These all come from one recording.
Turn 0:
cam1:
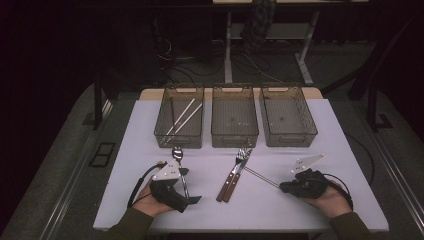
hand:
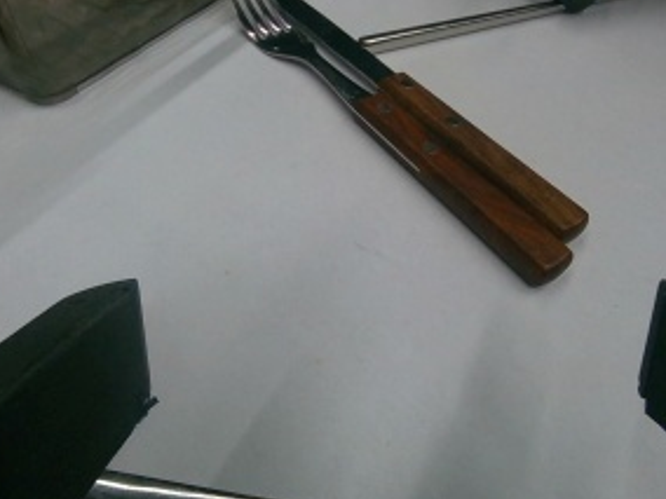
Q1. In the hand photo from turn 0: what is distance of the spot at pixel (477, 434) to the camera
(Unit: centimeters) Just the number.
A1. 12.8

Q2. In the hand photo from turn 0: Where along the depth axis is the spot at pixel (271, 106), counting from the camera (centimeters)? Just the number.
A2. 20.7

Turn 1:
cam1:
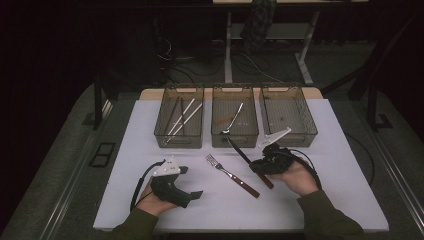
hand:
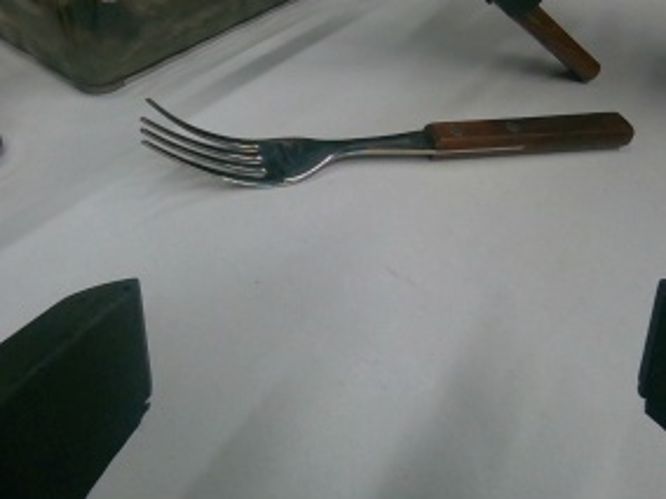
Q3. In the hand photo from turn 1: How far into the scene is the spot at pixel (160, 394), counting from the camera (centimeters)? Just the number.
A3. 12.7

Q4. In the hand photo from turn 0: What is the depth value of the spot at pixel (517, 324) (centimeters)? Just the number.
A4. 15.0

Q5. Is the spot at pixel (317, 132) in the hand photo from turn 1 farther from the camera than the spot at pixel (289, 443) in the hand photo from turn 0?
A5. Yes.

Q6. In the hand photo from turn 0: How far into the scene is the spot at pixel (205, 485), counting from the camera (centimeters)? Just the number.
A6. 11.6

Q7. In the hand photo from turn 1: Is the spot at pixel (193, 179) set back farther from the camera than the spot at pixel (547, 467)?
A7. Yes.

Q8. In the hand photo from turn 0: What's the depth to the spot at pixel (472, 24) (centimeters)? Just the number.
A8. 26.3

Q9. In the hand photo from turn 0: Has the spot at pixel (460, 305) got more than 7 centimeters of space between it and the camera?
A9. Yes.

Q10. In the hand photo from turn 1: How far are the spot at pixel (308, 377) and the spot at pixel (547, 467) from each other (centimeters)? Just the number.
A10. 6.6

